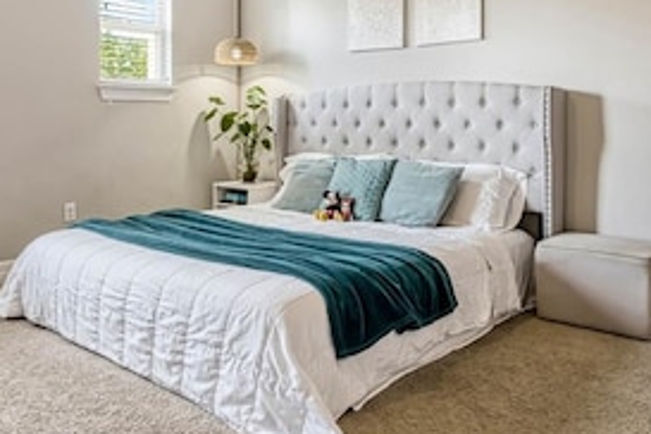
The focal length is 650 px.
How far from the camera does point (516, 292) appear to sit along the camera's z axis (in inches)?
144

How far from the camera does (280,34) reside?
5.30 metres

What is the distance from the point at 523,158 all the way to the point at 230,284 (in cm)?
214

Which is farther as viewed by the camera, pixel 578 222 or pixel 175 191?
pixel 175 191

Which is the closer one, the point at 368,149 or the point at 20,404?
the point at 20,404

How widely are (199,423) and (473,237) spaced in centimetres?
174

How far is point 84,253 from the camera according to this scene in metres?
3.13

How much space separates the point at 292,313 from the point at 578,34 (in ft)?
8.48

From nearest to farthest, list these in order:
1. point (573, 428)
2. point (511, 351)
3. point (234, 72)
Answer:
1. point (573, 428)
2. point (511, 351)
3. point (234, 72)

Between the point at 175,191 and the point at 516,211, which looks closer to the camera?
the point at 516,211

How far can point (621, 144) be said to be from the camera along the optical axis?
12.1ft

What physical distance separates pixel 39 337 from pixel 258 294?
1.52 meters

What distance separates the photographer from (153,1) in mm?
4996

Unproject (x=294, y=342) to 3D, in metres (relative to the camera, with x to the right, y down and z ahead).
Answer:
(-0.11, 0.42, 2.32)

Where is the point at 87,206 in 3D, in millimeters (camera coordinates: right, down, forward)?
(-1735, -103, 4728)

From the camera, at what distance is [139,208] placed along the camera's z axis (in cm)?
506

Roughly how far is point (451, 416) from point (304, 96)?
10.2 ft

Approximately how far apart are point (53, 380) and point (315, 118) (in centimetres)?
281

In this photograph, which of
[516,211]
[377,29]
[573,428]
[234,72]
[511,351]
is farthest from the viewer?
[234,72]

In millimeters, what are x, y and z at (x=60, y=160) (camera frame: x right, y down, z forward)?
(-1864, -416, 4532)

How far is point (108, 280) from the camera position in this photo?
116 inches

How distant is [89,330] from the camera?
3.08 metres

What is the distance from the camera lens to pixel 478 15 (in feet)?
13.5
